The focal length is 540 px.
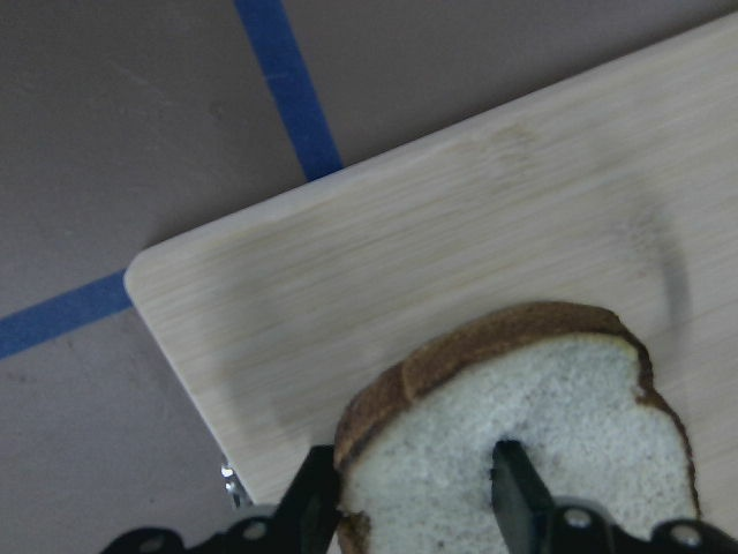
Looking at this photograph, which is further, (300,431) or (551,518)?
(300,431)

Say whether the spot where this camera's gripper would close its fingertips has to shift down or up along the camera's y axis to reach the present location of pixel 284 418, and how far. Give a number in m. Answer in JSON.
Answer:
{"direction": "up", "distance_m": 0.021}

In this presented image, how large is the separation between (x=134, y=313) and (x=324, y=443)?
0.201 ft

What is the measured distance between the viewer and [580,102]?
12.6 centimetres

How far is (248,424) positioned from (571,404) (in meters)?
0.08

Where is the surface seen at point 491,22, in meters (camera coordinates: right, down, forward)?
(0.029, -0.061, 0.128)

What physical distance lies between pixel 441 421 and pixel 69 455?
0.11 metres

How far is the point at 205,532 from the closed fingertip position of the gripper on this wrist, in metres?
0.07

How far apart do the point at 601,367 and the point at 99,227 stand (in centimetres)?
12.8

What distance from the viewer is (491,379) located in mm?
130

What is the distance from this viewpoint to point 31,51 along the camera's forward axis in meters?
0.12

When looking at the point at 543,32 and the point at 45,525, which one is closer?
the point at 543,32

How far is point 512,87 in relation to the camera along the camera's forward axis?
0.14 m

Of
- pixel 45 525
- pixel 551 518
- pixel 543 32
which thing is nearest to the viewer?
pixel 551 518

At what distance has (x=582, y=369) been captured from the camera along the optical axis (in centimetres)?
13.2

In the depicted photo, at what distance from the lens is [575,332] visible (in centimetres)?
12.8

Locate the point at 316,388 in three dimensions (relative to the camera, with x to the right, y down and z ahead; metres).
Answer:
(-0.014, 0.029, 0.139)

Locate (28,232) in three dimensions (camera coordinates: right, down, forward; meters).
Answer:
(-0.083, -0.011, 0.129)

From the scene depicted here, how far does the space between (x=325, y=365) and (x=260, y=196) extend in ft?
0.15

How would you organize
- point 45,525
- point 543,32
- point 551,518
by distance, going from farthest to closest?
point 45,525
point 543,32
point 551,518

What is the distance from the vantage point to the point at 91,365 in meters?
0.14

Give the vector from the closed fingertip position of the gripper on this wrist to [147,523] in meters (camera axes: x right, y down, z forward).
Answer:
(-0.081, 0.018, 0.004)

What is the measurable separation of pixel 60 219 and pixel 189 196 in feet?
0.10

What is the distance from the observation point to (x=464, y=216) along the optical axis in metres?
0.13

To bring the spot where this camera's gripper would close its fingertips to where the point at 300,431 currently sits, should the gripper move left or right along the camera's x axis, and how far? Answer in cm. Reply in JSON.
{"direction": "left", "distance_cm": 3.1}

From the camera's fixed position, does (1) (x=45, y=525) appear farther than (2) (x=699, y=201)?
Yes

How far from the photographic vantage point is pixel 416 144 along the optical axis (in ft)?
0.43
